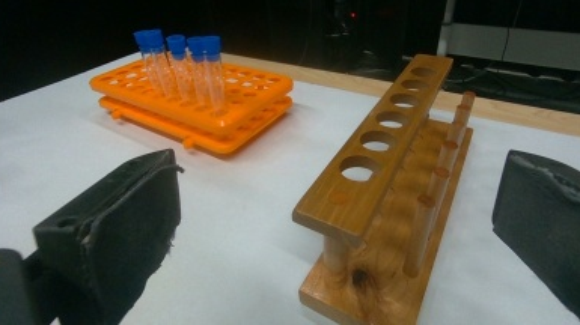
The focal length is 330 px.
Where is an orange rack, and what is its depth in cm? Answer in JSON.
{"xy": [208, 131], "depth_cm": 31.5}
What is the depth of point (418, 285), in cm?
19.6
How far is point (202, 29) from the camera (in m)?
1.658
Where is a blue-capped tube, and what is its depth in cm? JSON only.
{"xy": [180, 60], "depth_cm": 30.8}
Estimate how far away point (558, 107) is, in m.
1.573
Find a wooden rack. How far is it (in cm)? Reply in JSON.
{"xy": [374, 203], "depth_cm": 15.9}
